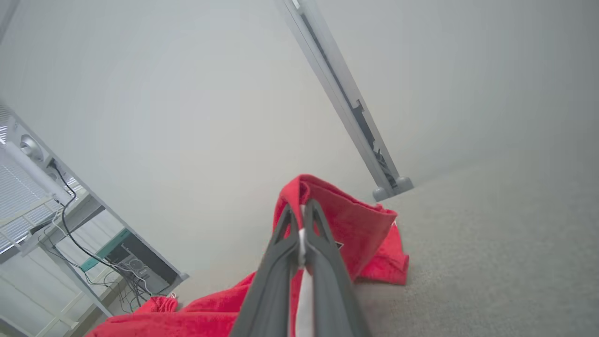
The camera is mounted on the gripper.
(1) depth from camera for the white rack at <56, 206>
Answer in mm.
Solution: 904
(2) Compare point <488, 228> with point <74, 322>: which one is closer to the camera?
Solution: point <488, 228>
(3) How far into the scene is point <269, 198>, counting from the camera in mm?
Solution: 752
